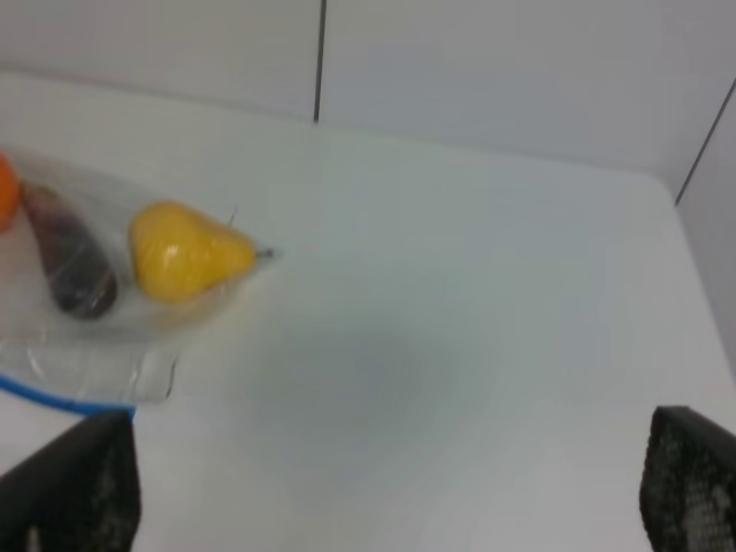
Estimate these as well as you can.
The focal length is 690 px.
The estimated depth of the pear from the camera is twenty inches.
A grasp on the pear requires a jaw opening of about three inches.
